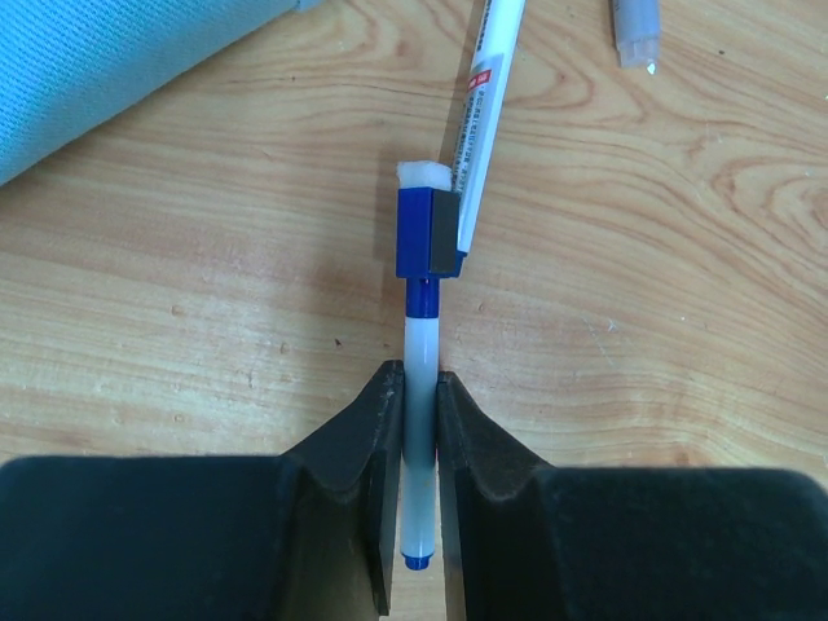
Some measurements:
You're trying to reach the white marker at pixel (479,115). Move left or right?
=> Right, that's it.
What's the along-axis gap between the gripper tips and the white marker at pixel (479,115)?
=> About 4.5 centimeters along the axis.
